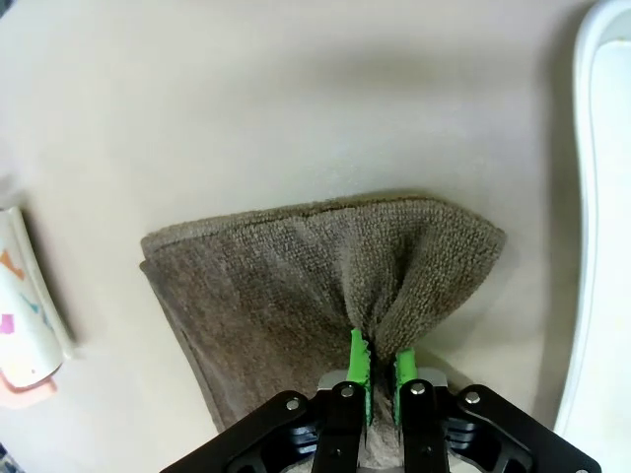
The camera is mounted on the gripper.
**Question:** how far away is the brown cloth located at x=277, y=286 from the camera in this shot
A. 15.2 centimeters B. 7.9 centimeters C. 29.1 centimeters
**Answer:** A

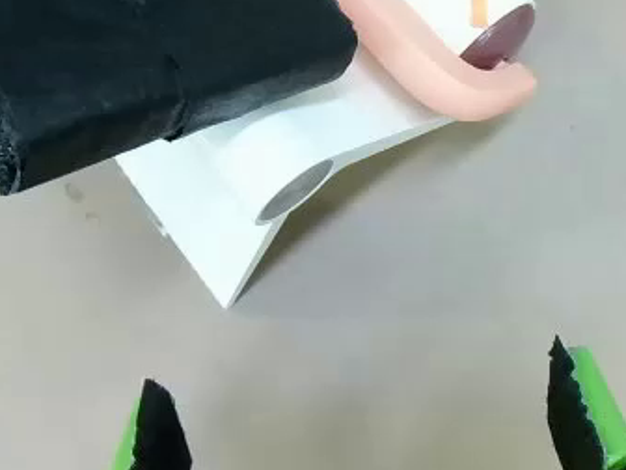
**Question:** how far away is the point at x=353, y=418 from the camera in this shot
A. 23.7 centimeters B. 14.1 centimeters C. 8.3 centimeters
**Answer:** A

